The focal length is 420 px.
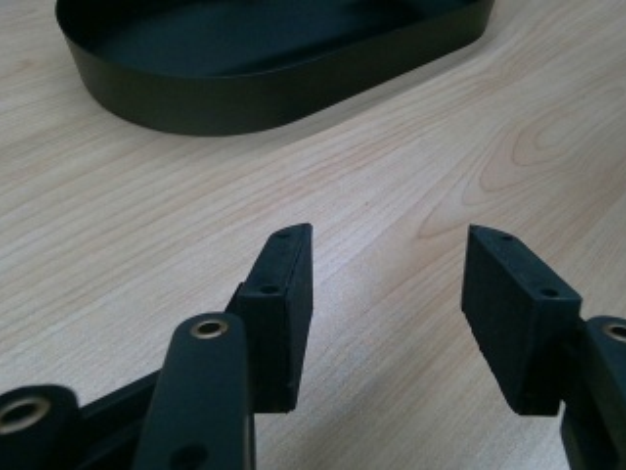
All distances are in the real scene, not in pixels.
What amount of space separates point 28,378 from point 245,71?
0.602ft

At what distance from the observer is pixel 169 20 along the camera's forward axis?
279mm

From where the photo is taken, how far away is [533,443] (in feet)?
0.40

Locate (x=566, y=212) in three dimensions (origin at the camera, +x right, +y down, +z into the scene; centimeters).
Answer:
(11.5, -1.0, 18.3)

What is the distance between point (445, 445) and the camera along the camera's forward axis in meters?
0.12

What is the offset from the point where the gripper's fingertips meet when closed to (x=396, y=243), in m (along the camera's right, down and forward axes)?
(0.014, -0.003, 0.059)

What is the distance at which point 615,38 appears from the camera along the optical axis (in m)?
0.30

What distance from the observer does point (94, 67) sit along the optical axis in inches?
7.87

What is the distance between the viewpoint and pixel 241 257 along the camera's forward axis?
0.17 m

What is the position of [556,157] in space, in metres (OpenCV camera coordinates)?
(0.126, -0.040, 0.208)

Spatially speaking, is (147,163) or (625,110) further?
(625,110)

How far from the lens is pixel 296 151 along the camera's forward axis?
0.20 meters

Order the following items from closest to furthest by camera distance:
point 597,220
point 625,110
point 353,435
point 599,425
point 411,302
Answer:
1. point 599,425
2. point 353,435
3. point 411,302
4. point 597,220
5. point 625,110

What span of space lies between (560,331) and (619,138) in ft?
0.69

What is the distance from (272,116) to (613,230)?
166 mm

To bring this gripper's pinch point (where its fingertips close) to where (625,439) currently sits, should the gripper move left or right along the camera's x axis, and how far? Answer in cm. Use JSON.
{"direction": "right", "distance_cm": 1.9}

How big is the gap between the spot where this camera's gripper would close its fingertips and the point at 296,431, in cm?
5.9

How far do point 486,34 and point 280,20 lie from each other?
5.78 inches

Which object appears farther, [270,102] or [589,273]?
[270,102]

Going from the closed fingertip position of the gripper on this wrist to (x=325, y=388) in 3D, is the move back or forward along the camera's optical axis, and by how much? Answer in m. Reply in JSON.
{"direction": "forward", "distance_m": 0.022}

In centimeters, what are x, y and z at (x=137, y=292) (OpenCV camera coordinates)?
(-6.1, 2.0, 15.4)

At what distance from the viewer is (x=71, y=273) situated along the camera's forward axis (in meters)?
0.16

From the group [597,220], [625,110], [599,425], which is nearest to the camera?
[599,425]

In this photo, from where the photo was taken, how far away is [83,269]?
16.0cm

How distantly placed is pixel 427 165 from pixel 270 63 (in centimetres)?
11.7

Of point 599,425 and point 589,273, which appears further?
point 589,273

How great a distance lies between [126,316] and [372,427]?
0.09 m
